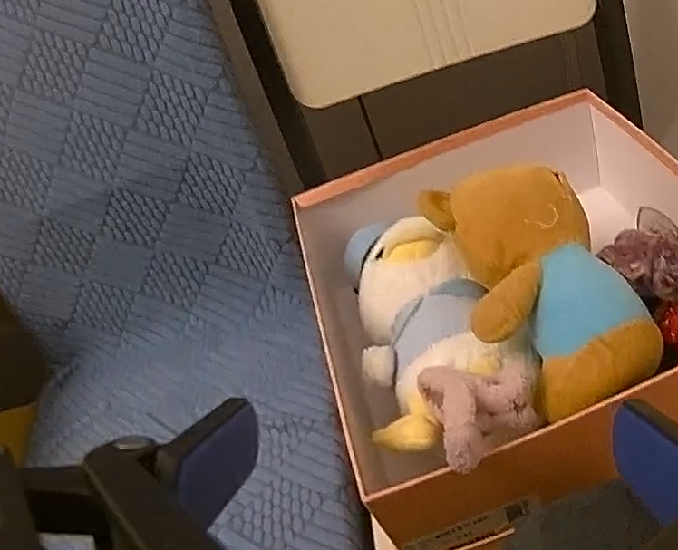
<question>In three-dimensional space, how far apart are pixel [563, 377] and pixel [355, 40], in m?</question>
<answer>0.327 meters</answer>
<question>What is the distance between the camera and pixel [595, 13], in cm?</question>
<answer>54.4 centimeters</answer>
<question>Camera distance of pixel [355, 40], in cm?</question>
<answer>53.8 centimeters</answer>
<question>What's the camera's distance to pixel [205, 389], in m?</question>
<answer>0.642 meters</answer>
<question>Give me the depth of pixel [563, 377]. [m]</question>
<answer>0.366 meters</answer>
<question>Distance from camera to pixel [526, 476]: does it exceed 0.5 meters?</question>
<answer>nope</answer>
